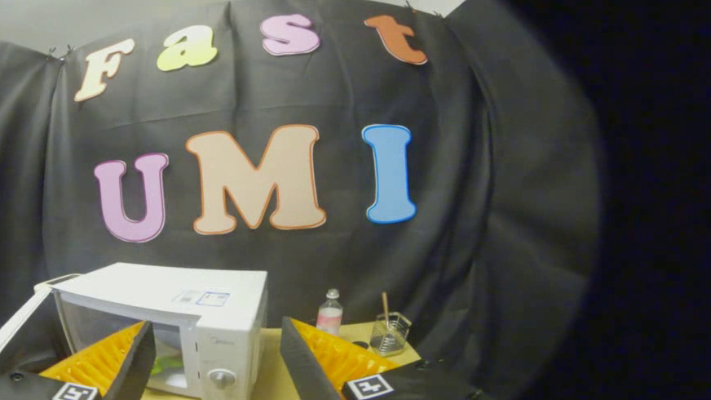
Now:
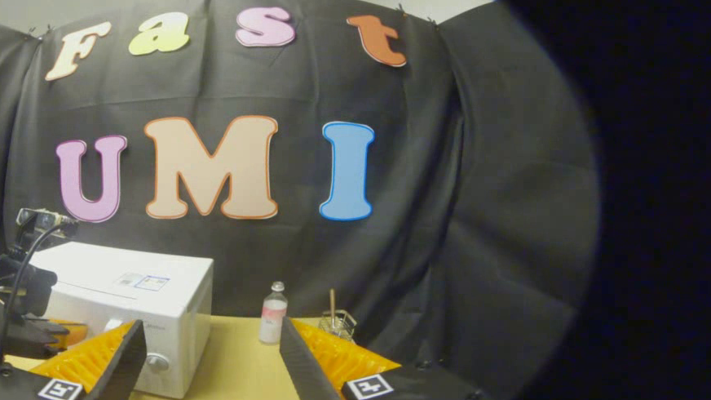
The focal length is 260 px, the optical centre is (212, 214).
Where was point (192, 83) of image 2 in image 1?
[228, 96]
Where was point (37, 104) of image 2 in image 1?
[69, 126]
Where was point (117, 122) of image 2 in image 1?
[156, 140]
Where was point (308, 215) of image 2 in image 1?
[356, 221]
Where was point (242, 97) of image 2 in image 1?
[279, 107]
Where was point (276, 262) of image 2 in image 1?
[329, 270]
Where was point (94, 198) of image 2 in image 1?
[137, 218]
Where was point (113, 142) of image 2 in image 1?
[154, 160]
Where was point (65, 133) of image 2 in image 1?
[102, 153]
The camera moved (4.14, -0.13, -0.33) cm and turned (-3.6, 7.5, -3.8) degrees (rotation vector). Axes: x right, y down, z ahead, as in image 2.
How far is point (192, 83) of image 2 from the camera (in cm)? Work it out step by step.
Same point in image 1: (228, 96)
Lens distortion: too large to triangulate
Depth by eye ≈ 67.3 cm
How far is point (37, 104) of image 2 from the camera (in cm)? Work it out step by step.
Same point in image 1: (69, 126)
Lens distortion: too large to triangulate
Depth by eye ≈ 76.4 cm
